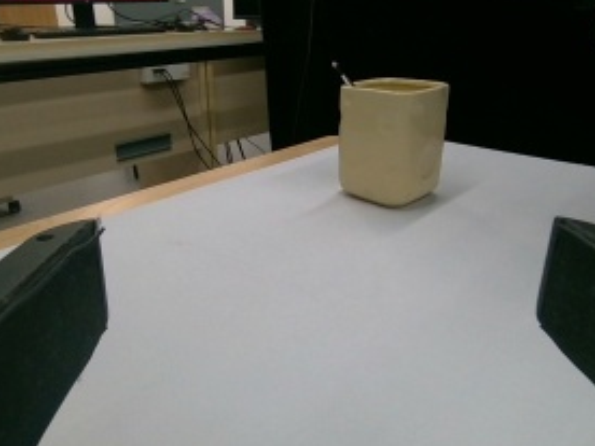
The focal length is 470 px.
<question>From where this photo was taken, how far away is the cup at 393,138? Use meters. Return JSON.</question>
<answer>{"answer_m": 0.42}</answer>
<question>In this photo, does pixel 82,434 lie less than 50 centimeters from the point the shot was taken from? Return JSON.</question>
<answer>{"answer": true}</answer>
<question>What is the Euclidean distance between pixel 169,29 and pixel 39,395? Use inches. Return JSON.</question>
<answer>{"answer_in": 68}</answer>
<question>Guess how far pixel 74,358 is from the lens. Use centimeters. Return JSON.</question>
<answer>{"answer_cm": 8}</answer>
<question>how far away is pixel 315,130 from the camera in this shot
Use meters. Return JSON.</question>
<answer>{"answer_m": 1.51}</answer>
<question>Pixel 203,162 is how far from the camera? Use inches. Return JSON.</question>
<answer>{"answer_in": 67}</answer>
